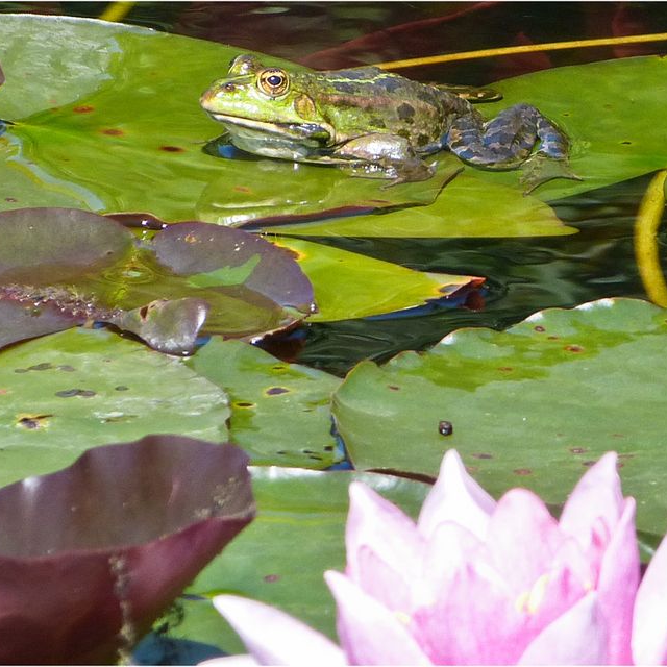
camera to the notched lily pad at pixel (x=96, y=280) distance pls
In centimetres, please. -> 28.0 cm
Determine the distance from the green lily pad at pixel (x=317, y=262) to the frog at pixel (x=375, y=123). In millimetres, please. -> 102 mm
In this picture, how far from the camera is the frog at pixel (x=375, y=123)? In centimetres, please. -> 38.9 cm
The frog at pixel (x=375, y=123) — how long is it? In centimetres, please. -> 8.8 cm
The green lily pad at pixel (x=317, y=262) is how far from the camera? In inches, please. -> 11.6 in
